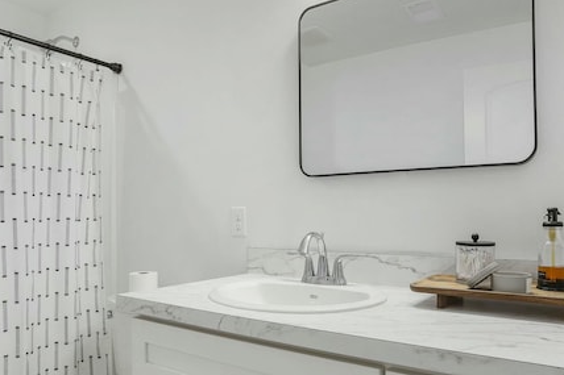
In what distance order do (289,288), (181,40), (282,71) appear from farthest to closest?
(181,40), (282,71), (289,288)

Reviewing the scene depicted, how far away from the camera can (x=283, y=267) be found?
157cm

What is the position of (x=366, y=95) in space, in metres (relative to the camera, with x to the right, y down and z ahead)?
(0.29, -0.31, 1.41)

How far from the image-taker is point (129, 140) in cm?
219

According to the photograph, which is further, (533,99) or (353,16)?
(353,16)

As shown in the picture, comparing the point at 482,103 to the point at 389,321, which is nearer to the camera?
the point at 389,321

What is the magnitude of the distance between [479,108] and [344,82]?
469 millimetres

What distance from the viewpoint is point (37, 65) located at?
191cm

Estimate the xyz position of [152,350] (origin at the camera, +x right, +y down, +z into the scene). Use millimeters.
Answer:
(-343, 440, 1155)

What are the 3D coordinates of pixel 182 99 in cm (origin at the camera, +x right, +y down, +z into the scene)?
(-43, -39, 197)

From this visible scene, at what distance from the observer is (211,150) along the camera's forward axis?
1843 mm

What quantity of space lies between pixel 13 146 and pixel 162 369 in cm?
119

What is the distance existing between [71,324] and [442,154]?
172cm

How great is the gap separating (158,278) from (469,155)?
1.46m

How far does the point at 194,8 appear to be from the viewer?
195 centimetres

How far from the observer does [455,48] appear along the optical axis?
124 centimetres

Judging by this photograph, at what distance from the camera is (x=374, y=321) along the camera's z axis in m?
0.88

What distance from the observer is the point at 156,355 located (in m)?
1.14

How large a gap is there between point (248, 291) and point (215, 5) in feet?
3.98

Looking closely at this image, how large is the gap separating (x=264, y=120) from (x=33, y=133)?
0.96 metres

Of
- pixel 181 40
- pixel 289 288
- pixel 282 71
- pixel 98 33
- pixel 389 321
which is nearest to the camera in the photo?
pixel 389 321

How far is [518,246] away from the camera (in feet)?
3.64

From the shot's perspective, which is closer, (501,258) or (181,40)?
(501,258)
